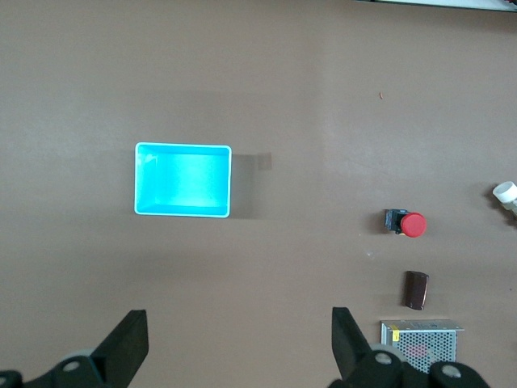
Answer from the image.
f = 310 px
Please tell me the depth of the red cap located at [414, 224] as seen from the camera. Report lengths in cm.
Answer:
46.9
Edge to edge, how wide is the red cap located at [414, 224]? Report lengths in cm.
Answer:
3.8
